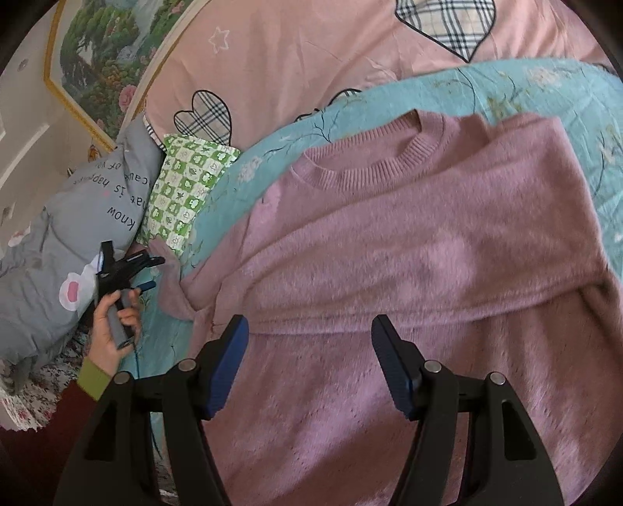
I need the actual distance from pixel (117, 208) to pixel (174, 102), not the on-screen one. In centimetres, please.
32.1 centimetres

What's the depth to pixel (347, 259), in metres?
0.206 metres

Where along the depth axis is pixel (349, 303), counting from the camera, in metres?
0.182 metres

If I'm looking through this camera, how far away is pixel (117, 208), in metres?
0.488 metres

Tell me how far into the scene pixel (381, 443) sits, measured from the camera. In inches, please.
4.6 inches

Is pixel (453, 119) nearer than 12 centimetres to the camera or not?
no

